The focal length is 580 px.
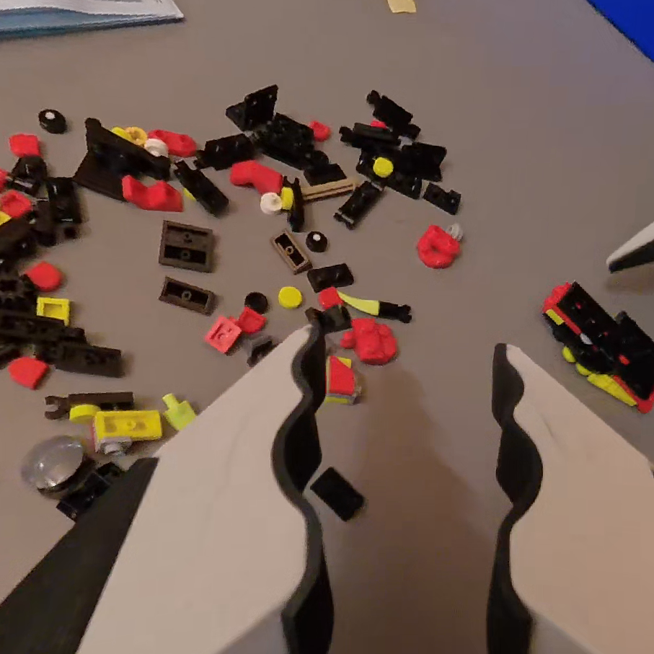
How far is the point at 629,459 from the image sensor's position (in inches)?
3.37

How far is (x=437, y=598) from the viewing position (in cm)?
17.4

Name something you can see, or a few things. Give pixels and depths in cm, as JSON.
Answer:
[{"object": "model", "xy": [601, 345], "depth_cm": 22.6}, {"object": "desk", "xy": [515, 127], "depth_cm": 30.4}]

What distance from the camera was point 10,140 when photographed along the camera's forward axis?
21.5 cm

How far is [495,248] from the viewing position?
258 mm

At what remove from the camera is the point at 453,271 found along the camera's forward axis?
244 mm

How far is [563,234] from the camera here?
275 mm

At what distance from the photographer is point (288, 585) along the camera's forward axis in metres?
0.071

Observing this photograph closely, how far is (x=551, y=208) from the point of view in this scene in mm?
281
